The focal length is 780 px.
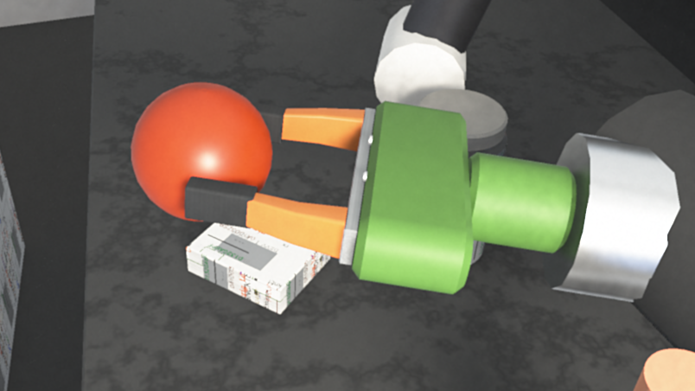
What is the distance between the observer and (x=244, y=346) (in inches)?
22.25

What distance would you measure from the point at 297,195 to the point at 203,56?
0.28 metres

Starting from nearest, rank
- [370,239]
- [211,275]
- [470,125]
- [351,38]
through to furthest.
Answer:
[370,239]
[470,125]
[211,275]
[351,38]

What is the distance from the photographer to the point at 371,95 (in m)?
0.85

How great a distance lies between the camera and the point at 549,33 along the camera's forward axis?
1.00 m

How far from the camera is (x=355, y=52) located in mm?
931

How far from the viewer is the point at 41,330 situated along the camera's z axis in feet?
4.91

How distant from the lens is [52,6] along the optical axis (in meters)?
2.49

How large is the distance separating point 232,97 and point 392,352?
0.896 feet

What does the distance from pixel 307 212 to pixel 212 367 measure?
0.839ft

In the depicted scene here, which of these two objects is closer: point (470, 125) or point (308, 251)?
point (470, 125)

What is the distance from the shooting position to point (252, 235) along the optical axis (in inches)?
24.46

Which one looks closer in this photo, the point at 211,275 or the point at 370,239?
the point at 370,239

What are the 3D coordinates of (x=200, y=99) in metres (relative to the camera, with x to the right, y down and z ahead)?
(-0.066, -0.044, 0.355)

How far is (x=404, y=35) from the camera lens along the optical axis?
64.3cm

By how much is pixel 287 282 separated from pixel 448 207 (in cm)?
26.7

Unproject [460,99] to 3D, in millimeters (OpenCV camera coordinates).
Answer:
(86, -73, 596)

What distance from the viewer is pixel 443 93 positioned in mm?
601

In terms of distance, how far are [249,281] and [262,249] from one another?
31 millimetres

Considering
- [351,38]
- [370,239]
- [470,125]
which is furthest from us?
[351,38]

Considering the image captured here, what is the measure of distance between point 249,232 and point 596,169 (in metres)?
0.34

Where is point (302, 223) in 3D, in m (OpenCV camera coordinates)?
(-0.019, 0.012, 0.333)
